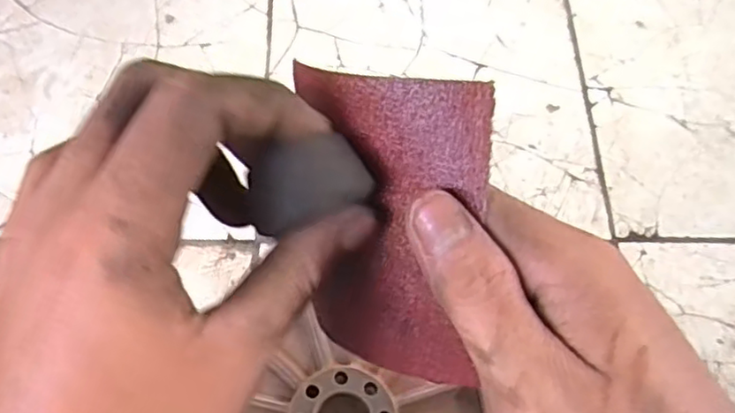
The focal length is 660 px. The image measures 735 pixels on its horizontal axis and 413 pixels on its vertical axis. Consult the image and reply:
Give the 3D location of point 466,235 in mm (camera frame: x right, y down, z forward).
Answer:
(25, 7, 168)

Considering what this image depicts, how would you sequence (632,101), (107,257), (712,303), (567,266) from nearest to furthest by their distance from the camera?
1. (107,257)
2. (567,266)
3. (712,303)
4. (632,101)

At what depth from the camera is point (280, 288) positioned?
17.0 centimetres

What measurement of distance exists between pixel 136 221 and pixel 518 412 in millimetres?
94

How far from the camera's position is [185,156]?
149 mm

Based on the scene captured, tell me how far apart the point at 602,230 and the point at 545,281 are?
62.8cm

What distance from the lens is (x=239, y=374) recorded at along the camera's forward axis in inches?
6.45

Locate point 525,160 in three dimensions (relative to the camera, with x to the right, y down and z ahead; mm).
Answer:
(188, -55, 789)

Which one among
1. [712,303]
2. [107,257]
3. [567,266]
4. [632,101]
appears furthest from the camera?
[632,101]

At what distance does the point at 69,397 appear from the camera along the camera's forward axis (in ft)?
0.45

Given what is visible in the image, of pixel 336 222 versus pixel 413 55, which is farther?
pixel 413 55

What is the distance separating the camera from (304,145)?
17.3 centimetres

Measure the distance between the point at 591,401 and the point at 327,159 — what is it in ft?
0.28

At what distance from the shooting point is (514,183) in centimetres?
79.0

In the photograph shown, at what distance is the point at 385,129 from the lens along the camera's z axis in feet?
0.60

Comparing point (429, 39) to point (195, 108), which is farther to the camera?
point (429, 39)

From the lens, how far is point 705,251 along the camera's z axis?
2.431 feet

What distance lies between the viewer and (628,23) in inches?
34.37

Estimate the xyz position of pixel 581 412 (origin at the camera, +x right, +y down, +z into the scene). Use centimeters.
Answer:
(4.7, 4.5, 14.6)

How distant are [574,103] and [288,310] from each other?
28.31 inches

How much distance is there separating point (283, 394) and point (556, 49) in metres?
0.55

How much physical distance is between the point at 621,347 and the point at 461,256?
0.04 m

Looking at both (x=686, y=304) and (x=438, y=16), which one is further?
(x=438, y=16)
